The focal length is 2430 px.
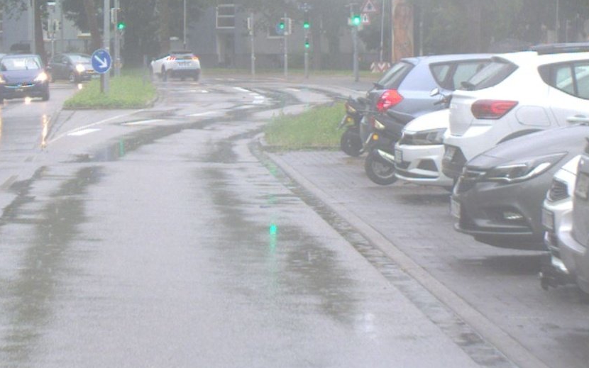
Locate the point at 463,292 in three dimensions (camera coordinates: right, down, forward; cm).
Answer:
(106, 68, 1545)

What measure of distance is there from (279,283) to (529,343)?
3.52 meters

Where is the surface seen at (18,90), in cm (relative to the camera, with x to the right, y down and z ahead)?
(-847, -284, 7431)

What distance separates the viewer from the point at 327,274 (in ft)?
54.9

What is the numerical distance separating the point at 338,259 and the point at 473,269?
124 cm

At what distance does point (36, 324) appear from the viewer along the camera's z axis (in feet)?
44.3

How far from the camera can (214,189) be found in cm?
2620

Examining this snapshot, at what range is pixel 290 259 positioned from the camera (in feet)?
58.2

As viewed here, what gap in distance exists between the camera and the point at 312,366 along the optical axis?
1190cm

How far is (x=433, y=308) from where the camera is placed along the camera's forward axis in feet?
47.8

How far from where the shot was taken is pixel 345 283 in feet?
52.9

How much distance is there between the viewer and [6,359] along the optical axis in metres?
11.9

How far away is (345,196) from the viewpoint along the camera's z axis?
997 inches

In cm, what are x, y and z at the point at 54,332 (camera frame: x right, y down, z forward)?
(-130, 81, 1317)

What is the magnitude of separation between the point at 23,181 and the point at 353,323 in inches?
557
